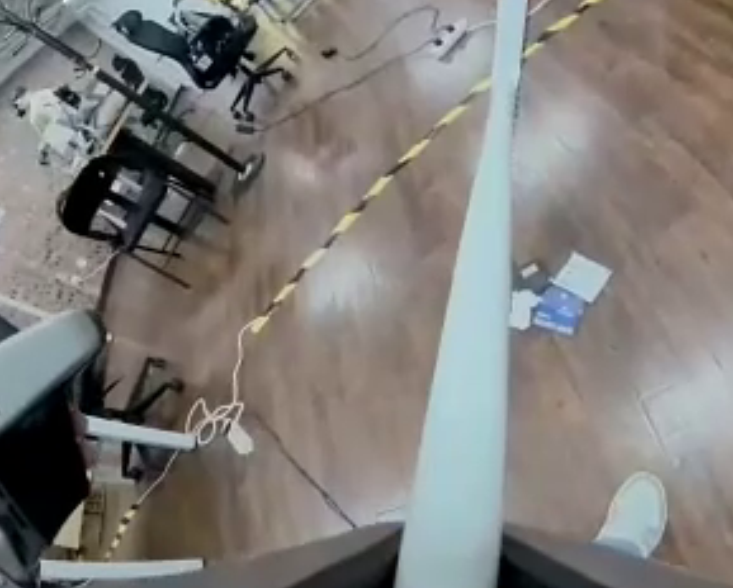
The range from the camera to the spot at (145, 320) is 263.0 centimeters.
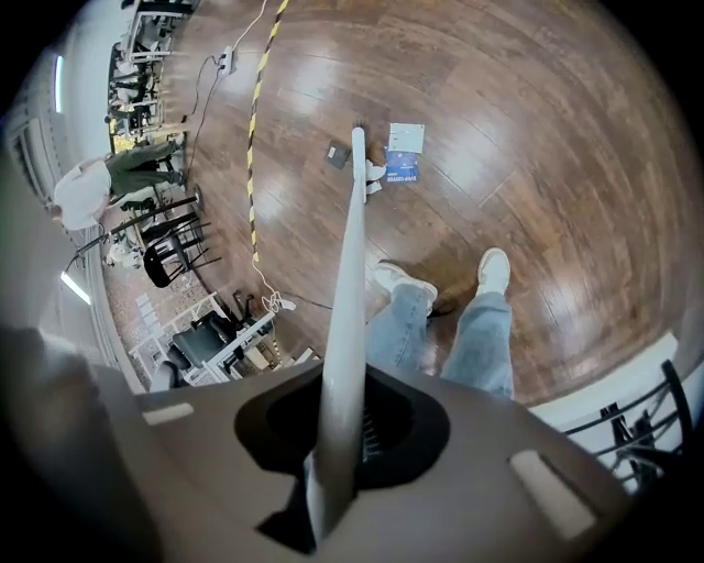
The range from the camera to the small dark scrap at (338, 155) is 52.1 centimeters.
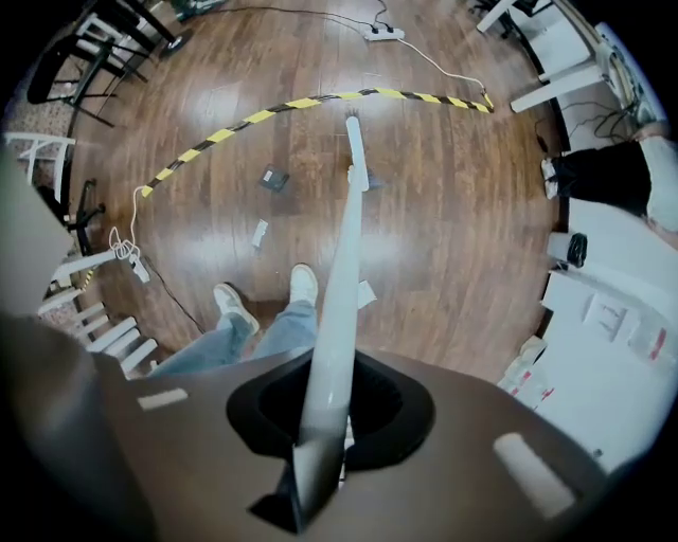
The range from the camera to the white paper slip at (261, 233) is 57.0 centimeters.
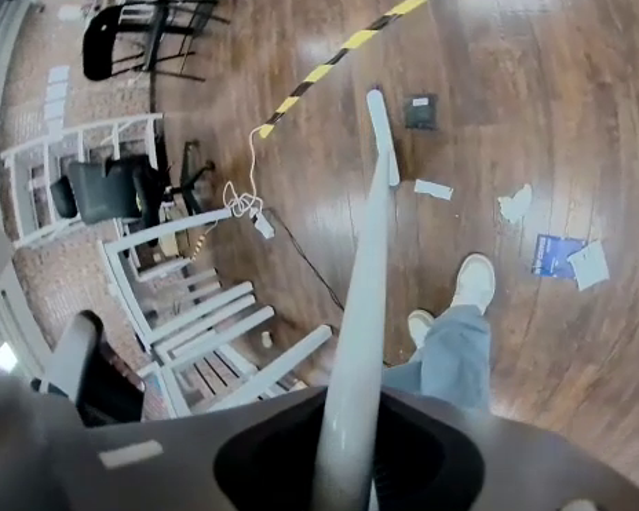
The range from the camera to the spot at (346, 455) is 6.0 centimeters.
